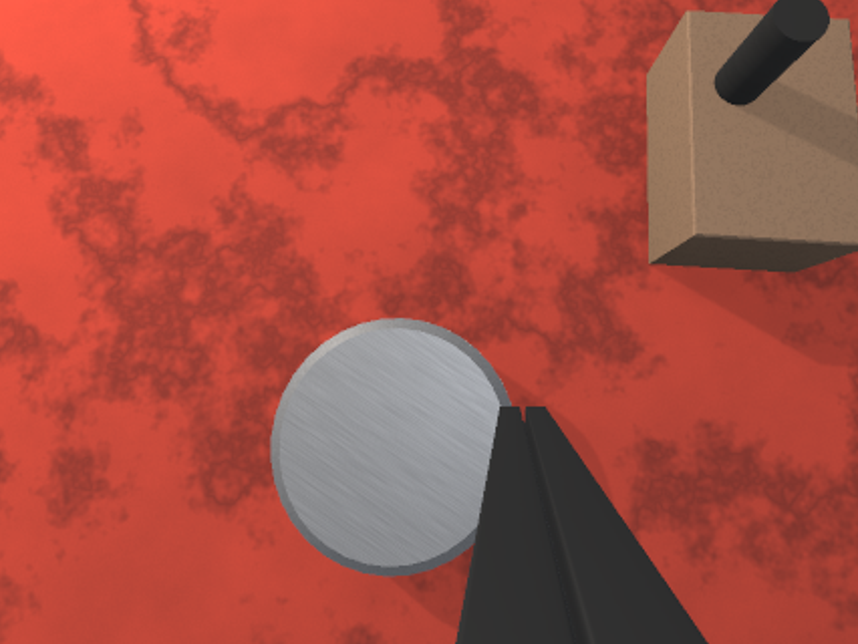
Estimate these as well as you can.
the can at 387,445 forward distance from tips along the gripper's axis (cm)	9.5
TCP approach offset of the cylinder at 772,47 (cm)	10.3
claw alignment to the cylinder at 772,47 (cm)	8.4 right, 7.4 up
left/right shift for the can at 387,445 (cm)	3.5 left
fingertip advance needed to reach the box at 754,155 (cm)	12.5
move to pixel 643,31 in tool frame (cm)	7.4 right, 9.1 up, 20.5 forward
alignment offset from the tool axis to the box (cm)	9.3 right, 4.0 up
